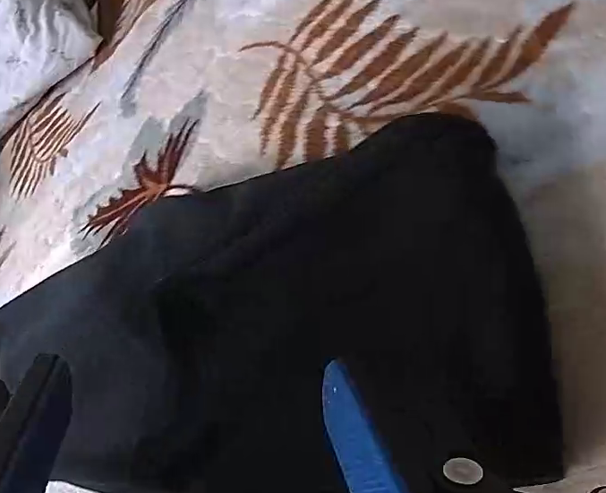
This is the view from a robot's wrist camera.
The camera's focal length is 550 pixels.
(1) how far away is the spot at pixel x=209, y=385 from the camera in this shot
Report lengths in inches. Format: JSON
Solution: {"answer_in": 8.4}
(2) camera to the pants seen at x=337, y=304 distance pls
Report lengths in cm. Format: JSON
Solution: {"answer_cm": 18.8}
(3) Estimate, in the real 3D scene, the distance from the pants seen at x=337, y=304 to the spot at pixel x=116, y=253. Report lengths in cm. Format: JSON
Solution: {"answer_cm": 15.1}
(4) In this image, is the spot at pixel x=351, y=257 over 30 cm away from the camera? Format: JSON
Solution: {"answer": false}
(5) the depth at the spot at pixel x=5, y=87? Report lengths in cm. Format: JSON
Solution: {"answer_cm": 51.3}
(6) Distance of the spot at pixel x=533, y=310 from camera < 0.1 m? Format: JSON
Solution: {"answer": false}
